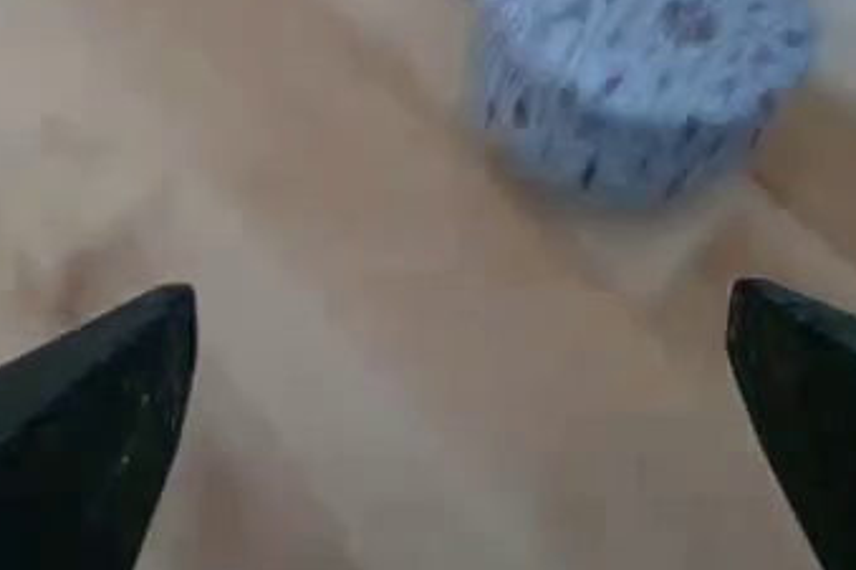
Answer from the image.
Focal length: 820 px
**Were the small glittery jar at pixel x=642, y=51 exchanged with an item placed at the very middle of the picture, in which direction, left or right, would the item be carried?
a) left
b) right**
b) right

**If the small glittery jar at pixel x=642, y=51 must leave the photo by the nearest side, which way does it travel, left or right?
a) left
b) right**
b) right

